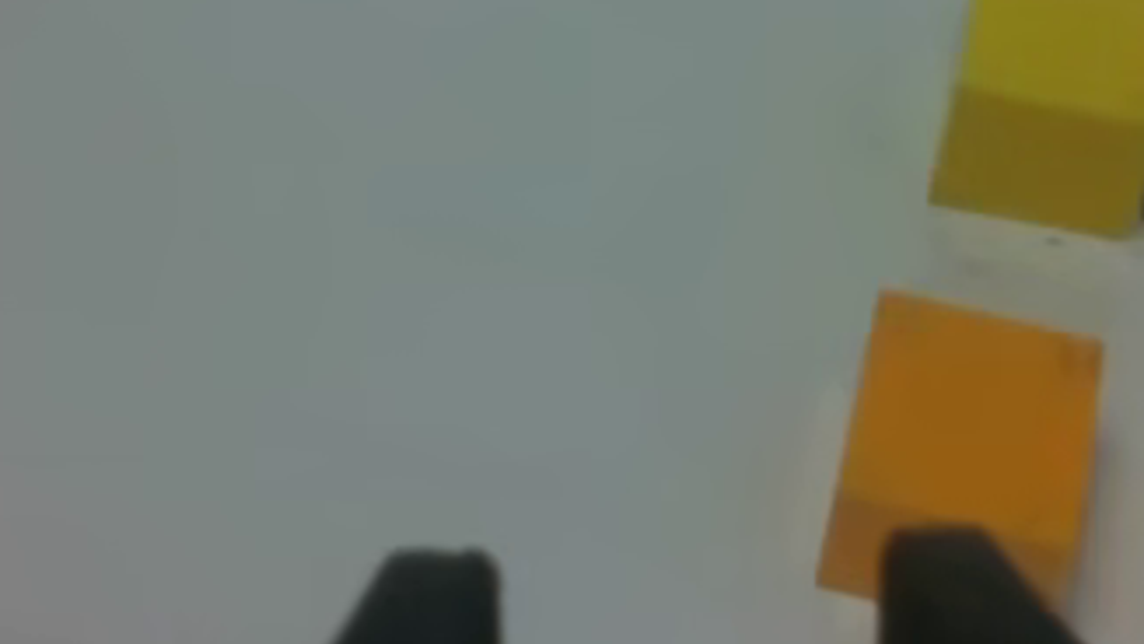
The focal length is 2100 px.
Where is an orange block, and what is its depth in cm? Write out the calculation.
Location: (977, 404)
Edges: (851, 438), (1090, 489)
Size in pixels = √((1090 − 851)² + (489 − 438)²) = 244 px
Actual size ≈ 4.0 cm
Depth = focal length × actual size ÷ size in pixels = 2100 × 4.0 ÷ 244 = 34.4 cm
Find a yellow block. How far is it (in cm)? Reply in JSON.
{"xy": [1061, 106], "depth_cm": 40.2}
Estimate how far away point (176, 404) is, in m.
0.403
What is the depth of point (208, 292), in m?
0.420
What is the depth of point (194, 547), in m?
0.384
